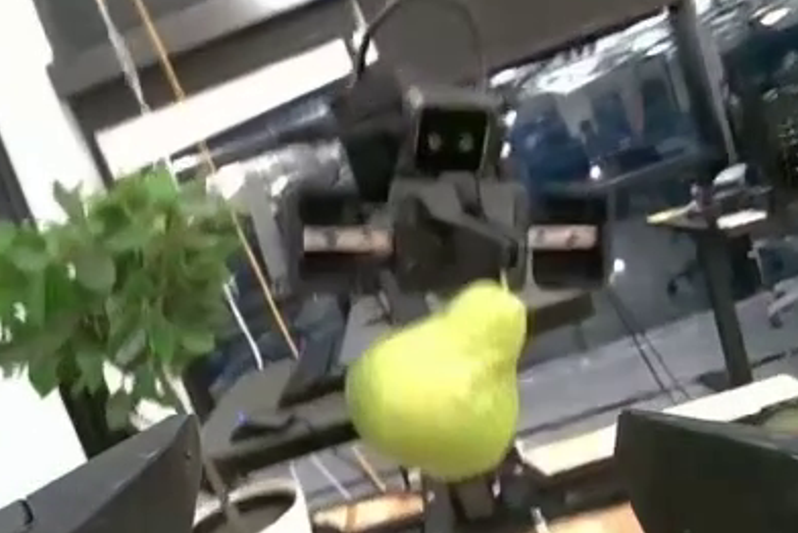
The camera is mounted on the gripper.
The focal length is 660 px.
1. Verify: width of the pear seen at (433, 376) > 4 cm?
Yes
